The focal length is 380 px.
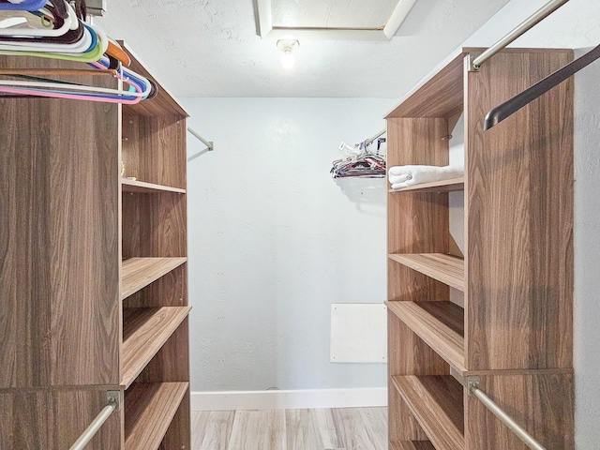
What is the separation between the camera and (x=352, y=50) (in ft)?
6.07

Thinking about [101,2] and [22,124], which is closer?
[101,2]

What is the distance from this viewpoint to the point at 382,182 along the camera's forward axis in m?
2.64

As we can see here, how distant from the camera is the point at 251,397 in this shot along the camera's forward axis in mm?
2627

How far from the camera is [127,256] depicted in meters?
1.84

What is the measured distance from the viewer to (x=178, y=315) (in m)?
1.72

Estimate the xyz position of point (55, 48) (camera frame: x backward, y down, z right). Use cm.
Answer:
(-54, -25, -35)

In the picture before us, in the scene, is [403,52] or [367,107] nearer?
[403,52]

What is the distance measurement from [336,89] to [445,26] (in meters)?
0.92

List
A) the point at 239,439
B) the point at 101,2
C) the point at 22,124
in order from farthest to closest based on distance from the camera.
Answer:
the point at 239,439 → the point at 22,124 → the point at 101,2

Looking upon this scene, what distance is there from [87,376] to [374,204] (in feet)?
6.67

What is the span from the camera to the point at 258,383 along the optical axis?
2.65m

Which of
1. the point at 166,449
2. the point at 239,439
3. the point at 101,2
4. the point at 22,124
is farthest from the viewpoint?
the point at 239,439

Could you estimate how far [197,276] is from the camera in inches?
103

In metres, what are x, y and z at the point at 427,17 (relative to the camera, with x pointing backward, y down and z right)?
(-1.52, -0.84, 0.52)

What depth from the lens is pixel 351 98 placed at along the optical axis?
2.62m

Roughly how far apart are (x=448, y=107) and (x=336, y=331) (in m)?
1.65

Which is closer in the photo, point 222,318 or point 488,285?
point 488,285

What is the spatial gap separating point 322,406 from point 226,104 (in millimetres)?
2203

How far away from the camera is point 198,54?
190 centimetres

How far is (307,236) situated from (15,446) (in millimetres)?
1876

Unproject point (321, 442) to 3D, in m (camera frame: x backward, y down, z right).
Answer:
(-2.26, 1.31, 0.13)

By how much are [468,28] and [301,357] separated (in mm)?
2188
